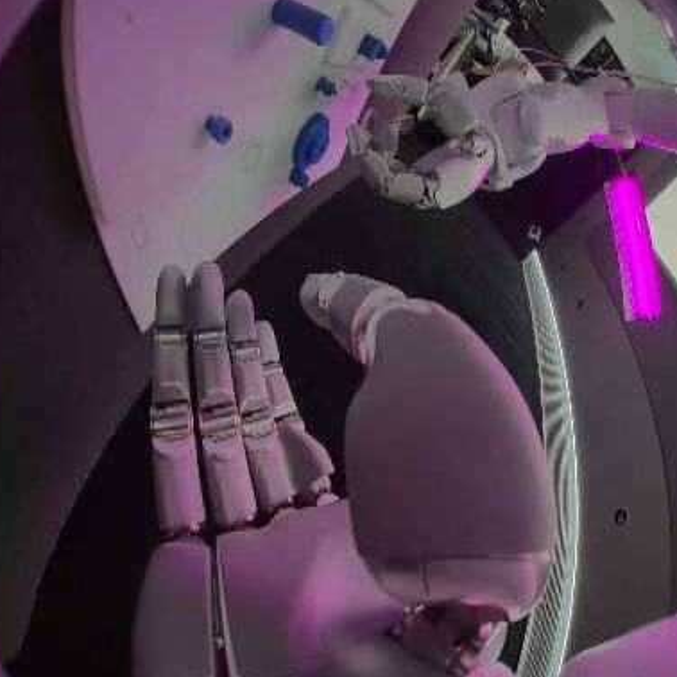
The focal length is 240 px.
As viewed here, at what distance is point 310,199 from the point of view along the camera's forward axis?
432 millimetres

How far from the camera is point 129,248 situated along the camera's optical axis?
121 millimetres

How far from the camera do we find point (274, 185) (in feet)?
0.870

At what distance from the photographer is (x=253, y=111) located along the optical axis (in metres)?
0.155

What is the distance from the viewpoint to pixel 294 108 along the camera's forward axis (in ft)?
0.643

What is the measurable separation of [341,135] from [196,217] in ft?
0.900

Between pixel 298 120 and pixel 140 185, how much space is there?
17.2 cm

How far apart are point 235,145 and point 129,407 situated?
24.4 centimetres

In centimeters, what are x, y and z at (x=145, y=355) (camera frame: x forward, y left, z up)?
(20.9, 20.4, -1.1)

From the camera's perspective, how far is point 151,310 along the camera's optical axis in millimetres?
176

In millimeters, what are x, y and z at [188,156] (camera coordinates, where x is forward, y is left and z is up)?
(128, 99, 99)

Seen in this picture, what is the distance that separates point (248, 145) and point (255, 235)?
0.148 m

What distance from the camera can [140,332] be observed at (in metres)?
0.187

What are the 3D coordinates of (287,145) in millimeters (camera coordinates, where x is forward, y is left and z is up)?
(233, 55, 169)

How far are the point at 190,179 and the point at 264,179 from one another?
10.8 centimetres

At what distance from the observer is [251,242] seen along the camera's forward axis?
0.320 meters

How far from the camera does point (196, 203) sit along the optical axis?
162 millimetres

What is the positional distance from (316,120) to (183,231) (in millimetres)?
176
